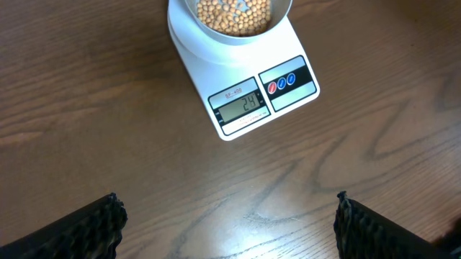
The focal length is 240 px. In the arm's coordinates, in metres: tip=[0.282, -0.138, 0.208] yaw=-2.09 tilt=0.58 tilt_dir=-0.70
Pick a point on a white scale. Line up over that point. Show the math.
White scale: pixel (253, 78)
Where the gripper would land: (213, 173)
Error right in the image ~ 0.050 m
Error up in the image ~ 0.123 m
Image right, in the arm's axes = (cos(yaw), sin(yaw)) = (cos(-2.09), sin(-2.09)) = (-0.496, -0.868)
Image up, in the arm's axes = (-sin(yaw), cos(yaw)) = (0.868, -0.496)
Move = error right * image right + error up * image up = 0.050 * (-0.496, -0.868) + 0.123 * (0.868, -0.496) = (0.082, -0.104) m
Goal = tip + move = (0.282, -0.138) + (0.082, -0.104) = (0.364, -0.242) m
Distance to move = sqrt(0.082**2 + (-0.104)**2) = 0.132 m
Lined up before the move (within 0.02 m)? 0.132 >= 0.02, so no
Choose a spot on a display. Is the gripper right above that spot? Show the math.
Display: pixel (245, 104)
Where the gripper would land: (213, 173)
Error right in the image ~ 0.040 m
Error up in the image ~ 0.089 m
Image right, in the arm's axes = (cos(yaw), sin(yaw)) = (cos(-2.09), sin(-2.09)) = (-0.496, -0.868)
Image up, in the arm's axes = (-sin(yaw), cos(yaw)) = (0.868, -0.496)
Move = error right * image right + error up * image up = 0.040 * (-0.496, -0.868) + 0.089 * (0.868, -0.496) = (0.057, -0.079) m
Goal = tip + move = (0.282, -0.138) + (0.057, -0.079) = (0.339, -0.217) m
Distance to move = sqrt(0.057**2 + (-0.079)**2) = 0.097 m
Lined up (within 0.02 m)? 0.097 >= 0.02, so no
